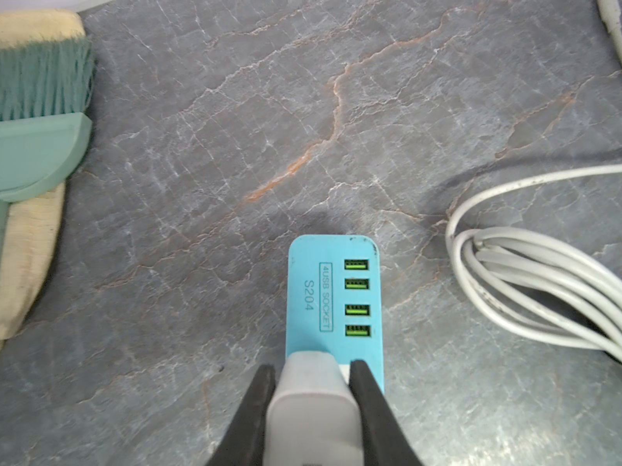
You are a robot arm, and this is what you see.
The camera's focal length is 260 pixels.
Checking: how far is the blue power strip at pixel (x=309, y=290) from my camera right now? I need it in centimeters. roughly 12.1 centimeters
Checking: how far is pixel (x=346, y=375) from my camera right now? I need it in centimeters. roughly 10.5 centimeters
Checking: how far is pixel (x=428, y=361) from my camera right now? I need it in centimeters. roughly 15.9 centimeters
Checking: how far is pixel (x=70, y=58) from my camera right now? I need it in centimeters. roughly 18.4 centimeters
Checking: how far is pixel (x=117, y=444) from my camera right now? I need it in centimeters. roughly 15.1 centimeters
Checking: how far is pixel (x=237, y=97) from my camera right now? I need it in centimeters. roughly 19.2 centimeters
